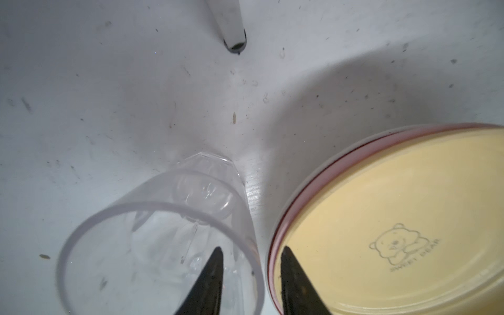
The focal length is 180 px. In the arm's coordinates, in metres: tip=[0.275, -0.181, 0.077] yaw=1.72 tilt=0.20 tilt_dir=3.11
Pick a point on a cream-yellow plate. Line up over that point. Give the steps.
Cream-yellow plate: pixel (394, 240)
Going straight down, the gripper lands at: (246, 191)
Error right in the picture ≈ 0.116 m
Error up in the picture ≈ -0.024 m
Picture right, in the arm's axes = (cos(yaw), sin(yaw)) = (cos(1.72), sin(1.72)) = (-0.149, 0.989)
Picture up, in the arm's axes = (-sin(yaw), cos(yaw)) = (-0.989, -0.149)
Move = error right × picture right + error up × picture up = 0.116 × (-0.149, 0.989) + (-0.024) × (-0.989, -0.149) = (0.006, 0.118) m
Target = tip + move = (0.275, -0.181) + (0.006, 0.118) = (0.281, -0.063) m
Distance to move = √(0.006² + 0.118²) = 0.118 m
Lined up before moving (within 0.02 m)? 0.118 ≥ 0.02, so no
